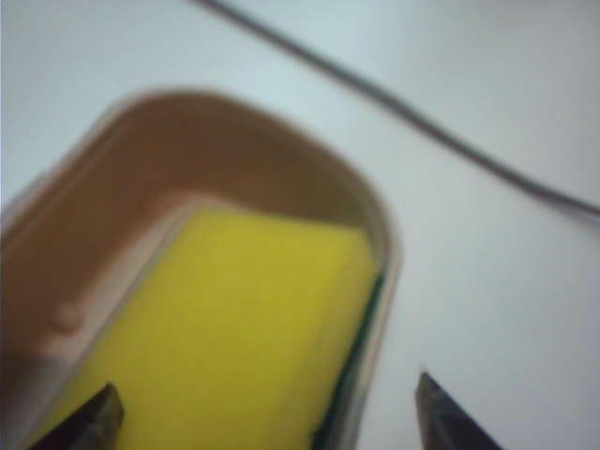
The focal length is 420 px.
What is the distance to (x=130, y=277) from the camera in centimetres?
15.9

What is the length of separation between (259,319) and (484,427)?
135mm

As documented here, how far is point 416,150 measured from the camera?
0.857 ft

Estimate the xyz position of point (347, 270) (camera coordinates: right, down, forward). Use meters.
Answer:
(0.013, 0.014, 0.136)

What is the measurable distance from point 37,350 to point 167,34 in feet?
0.55

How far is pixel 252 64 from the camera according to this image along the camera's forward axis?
0.788 feet

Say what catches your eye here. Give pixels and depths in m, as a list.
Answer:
- sponge [234,329]: 0.117 m

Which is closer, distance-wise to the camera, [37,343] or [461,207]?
[37,343]

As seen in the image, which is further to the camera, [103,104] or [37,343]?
[103,104]

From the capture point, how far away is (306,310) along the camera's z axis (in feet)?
0.41

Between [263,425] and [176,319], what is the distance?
0.119 ft

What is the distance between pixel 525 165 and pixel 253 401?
0.876 ft

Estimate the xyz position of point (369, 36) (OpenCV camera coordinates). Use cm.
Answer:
(4.3, -13.2, 29.6)

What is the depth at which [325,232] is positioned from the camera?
14.2 centimetres

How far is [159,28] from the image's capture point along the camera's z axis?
0.23 metres

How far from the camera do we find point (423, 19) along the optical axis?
0.33 meters

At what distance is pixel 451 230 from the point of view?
241 mm

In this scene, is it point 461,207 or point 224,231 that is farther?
point 461,207
